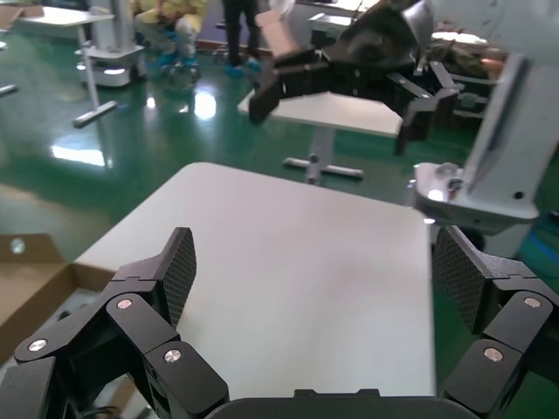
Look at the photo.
Q1. Find the distance between point 103,35 and the camera. No need to be exact. Spell it out.
A1. three hundred seventy-six centimetres

Q2. Find the distance between point 409,236 and the camera. No need to be exact. Spell it out.
A2. seventy-nine centimetres

Q3. Find the distance between point 146,92 and the camera. No need to be exact. Spell it out.
A3. three hundred ninety-eight centimetres

Q4. Find the distance between point 309,112 and the camera. No need to be exact. Spell it out.
A4. one hundred forty-four centimetres

Q5. Find the distance between point 554,206 and the camera. No need to be exact. Spell it out.
A5. two hundred sixty-six centimetres

Q6. Find the distance between point 29,107 and the camera. No need to be exact. Spell it out.
A6. three hundred forty-three centimetres

Q7. Judge whether point 155,137 lies more than 500 centimetres away from the camera. Write 1 for yes and 0 for no.
A7. 0

Q8. distance point 409,236 and point 146,92
No need to be exact. Spell it out.
A8. three hundred eighty-two centimetres

